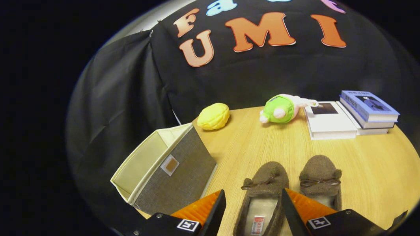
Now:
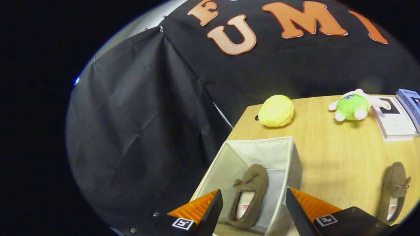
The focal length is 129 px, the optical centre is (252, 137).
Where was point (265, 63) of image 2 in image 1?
[217, 76]
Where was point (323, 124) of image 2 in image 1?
[251, 127]
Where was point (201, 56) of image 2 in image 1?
[170, 66]
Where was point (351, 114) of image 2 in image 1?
[272, 114]
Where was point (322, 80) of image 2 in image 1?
[265, 91]
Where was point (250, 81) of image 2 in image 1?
[204, 92]
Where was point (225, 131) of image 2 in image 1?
hidden
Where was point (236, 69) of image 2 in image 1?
[194, 80]
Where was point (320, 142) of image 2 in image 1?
[240, 142]
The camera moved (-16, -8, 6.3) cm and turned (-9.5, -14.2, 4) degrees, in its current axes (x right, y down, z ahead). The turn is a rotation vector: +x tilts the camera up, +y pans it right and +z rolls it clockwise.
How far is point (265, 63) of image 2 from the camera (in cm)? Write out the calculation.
Same point in image 1: (217, 76)
Lens distortion: too large to triangulate
Depth by eye: about 62.3 cm
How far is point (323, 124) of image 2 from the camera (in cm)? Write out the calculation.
Same point in image 1: (251, 127)
Lens distortion: too large to triangulate
Depth by eye: about 45.3 cm
